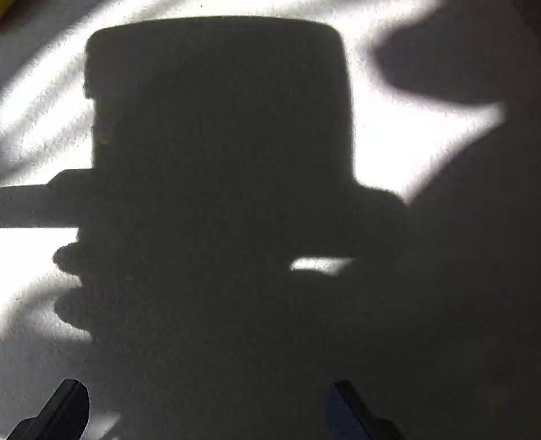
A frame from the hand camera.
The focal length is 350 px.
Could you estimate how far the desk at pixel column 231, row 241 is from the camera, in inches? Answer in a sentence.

The distance from the camera to the desk at pixel column 231, row 241 is 5.9 in.

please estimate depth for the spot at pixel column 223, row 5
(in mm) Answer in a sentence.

The depth of the spot at pixel column 223, row 5 is 153 mm.

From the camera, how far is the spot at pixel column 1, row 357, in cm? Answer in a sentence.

The spot at pixel column 1, row 357 sits 13.9 cm from the camera.

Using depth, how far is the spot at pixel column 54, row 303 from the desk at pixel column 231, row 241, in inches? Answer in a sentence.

Going straight from the spot at pixel column 54, row 303 to the desk at pixel column 231, row 241 covers 3.6 in.

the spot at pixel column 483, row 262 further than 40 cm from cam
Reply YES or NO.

NO

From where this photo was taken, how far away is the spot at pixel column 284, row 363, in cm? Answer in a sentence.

The camera sees the spot at pixel column 284, row 363 at a depth of 15.1 cm.

